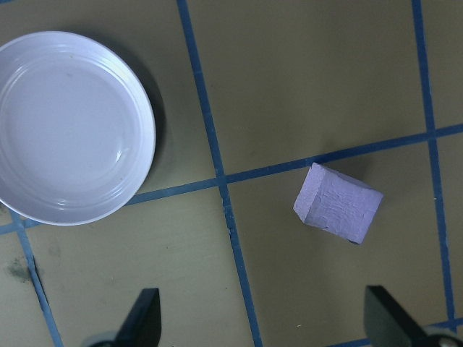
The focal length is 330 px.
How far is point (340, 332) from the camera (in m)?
0.407
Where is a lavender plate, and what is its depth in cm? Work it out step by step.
Location: (72, 126)
Opposite edges: (78, 35), (78, 224)
Size in the image = 224 − 35 = 189 px
True size ≈ 19.3 cm
Depth = focal length × true size / size in the image = 330 × 19.3 / 189 = 33.7 cm
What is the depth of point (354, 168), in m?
0.375
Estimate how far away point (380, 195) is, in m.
0.316
